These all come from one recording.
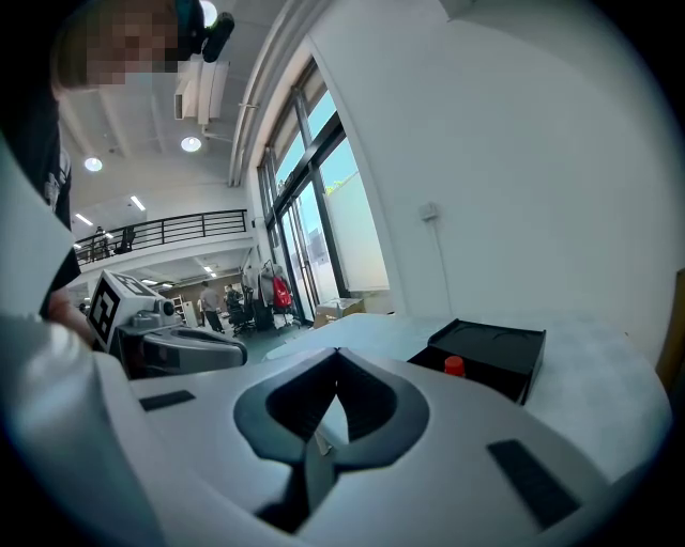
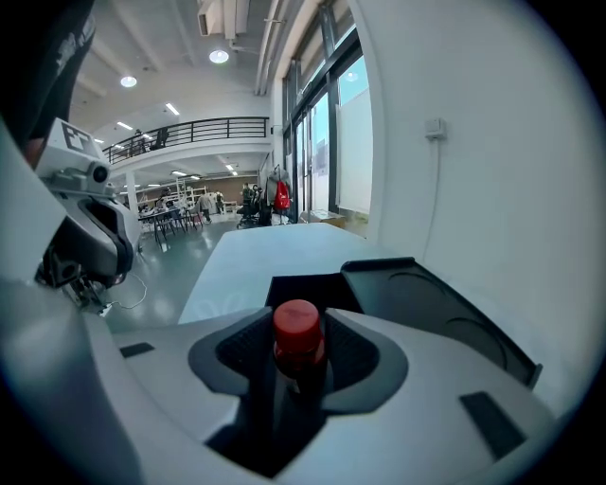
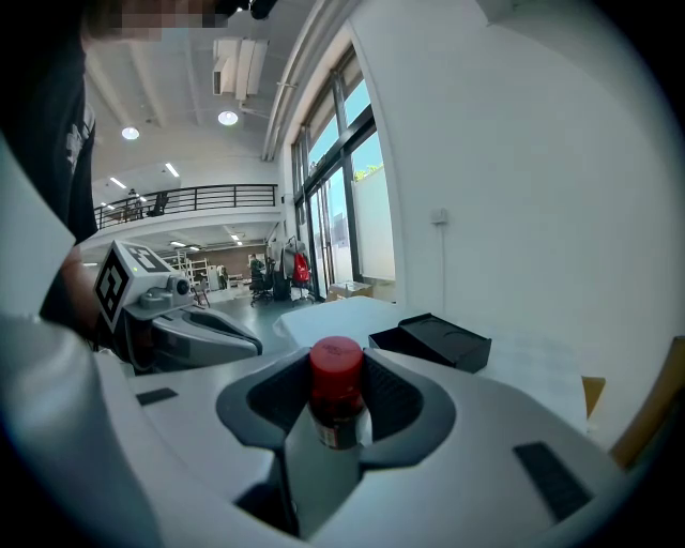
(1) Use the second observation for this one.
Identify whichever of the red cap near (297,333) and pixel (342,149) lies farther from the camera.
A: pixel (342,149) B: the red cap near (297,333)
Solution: A
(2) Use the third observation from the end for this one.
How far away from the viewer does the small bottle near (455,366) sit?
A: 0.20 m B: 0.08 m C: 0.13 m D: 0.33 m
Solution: A
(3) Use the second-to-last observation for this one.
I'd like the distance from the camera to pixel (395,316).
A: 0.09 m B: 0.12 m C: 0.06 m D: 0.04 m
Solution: B
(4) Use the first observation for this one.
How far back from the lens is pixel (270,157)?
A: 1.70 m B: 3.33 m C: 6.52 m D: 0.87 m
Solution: B
